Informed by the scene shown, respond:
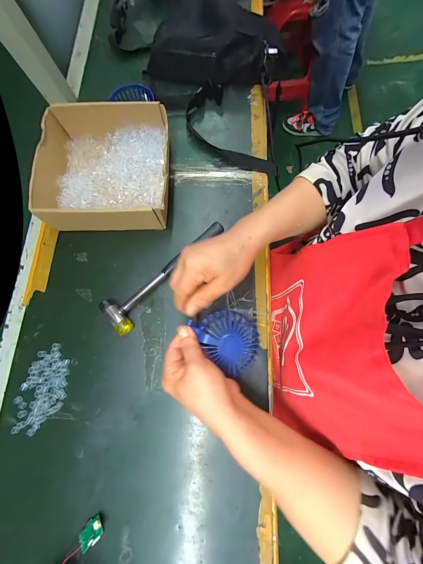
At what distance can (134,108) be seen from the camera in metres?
0.372

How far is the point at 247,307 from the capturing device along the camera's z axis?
1.165 feet

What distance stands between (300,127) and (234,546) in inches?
60.54

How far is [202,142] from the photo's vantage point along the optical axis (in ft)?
1.373

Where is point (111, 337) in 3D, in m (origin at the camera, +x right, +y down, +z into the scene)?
(-0.157, 0.087, 0.346)

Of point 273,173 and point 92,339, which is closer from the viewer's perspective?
point 92,339

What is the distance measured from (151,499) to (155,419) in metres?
0.097

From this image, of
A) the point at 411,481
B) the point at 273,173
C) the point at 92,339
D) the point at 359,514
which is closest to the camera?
the point at 411,481

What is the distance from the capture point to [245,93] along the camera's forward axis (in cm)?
45.5

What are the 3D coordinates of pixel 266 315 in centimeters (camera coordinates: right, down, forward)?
(8.8, 5.4, 35.1)

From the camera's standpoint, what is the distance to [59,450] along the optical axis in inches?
12.35

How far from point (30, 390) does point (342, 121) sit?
1596 mm

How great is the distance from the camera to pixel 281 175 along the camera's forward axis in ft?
3.722

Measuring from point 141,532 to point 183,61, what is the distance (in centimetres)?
75.7

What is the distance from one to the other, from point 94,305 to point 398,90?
1857 millimetres

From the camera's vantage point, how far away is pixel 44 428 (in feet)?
1.039

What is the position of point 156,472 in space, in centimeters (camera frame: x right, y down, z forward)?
(-7.6, 26.3, 30.3)

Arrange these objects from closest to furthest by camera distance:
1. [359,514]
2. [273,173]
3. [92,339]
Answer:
1. [359,514]
2. [92,339]
3. [273,173]

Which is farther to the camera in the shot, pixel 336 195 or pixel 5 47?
pixel 5 47

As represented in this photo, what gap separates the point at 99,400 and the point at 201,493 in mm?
191

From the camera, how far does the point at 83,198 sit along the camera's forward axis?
14.88 inches

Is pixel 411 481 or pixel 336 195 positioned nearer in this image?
pixel 411 481

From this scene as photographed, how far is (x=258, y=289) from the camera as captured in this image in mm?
361
